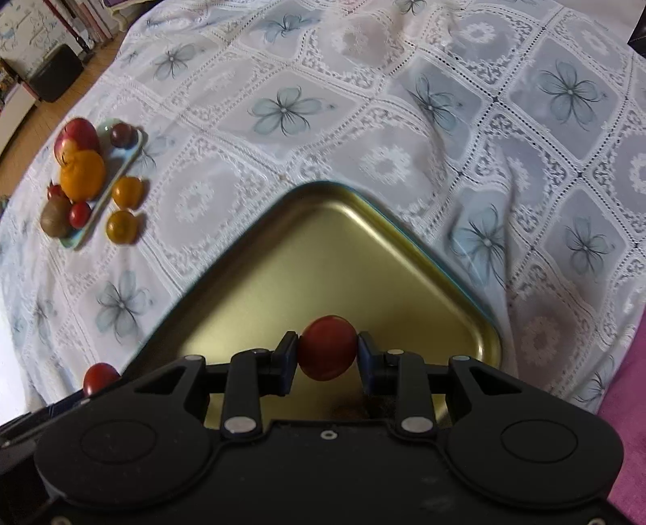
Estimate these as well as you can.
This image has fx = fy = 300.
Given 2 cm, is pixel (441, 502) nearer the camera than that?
no
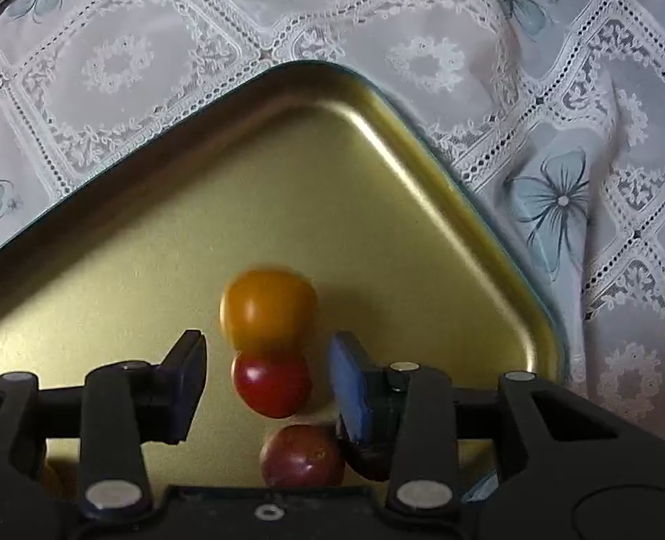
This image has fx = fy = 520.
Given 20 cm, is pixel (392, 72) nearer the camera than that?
no
